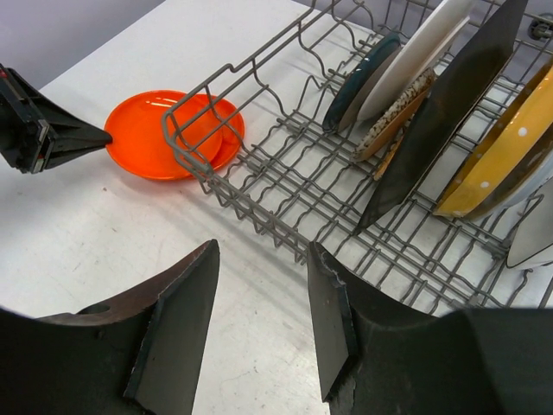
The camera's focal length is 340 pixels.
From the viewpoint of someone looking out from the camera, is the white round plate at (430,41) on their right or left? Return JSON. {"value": "right"}
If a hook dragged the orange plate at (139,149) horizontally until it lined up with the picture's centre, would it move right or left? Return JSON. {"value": "right"}
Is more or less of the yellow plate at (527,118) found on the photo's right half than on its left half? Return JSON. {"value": "more"}
